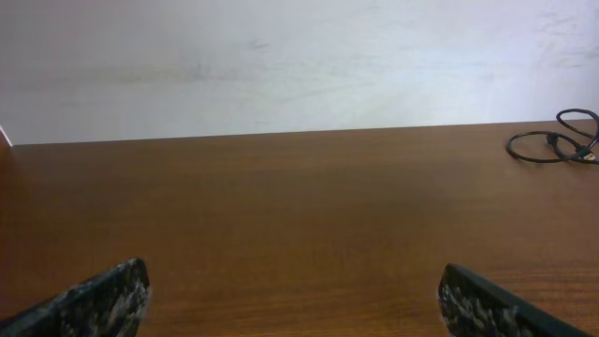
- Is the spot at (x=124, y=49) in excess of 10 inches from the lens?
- yes
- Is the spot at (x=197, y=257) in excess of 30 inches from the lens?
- no
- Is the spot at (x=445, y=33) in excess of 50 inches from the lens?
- no
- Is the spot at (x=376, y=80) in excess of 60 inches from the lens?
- no
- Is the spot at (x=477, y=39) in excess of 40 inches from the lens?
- no
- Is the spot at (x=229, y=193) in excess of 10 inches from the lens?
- yes
